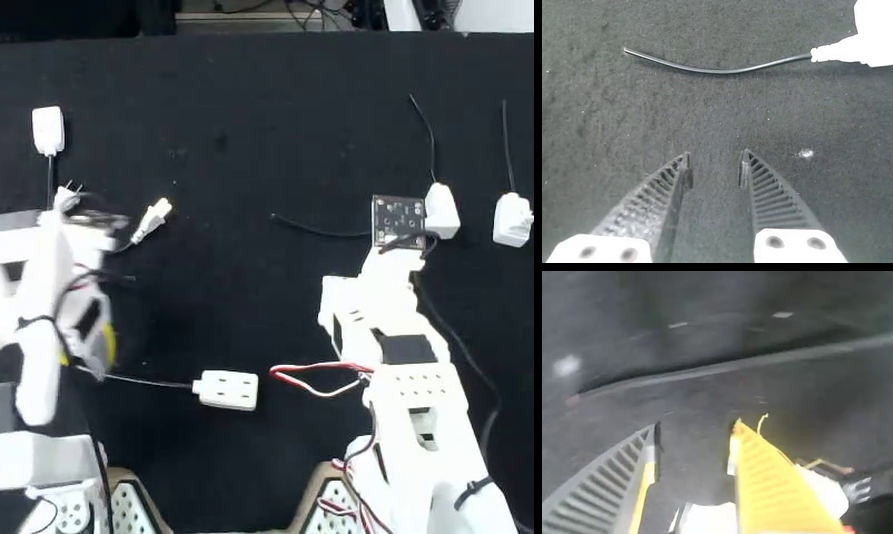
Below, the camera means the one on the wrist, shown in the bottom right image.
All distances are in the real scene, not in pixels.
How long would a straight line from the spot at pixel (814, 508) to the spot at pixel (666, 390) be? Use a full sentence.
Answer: The distance from the spot at pixel (814, 508) to the spot at pixel (666, 390) is 3.1 inches.
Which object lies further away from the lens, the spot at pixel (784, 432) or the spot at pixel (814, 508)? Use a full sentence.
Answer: Comparing the spot at pixel (814, 508) and the spot at pixel (784, 432), the more distant object is the spot at pixel (784, 432).
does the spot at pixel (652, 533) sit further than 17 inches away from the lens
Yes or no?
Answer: no
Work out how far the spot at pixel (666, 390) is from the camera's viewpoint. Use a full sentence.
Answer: The distance from the camera to the spot at pixel (666, 390) comes out to 5.9 inches.
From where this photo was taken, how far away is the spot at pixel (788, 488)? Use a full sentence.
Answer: The spot at pixel (788, 488) is at a depth of 3.9 inches.
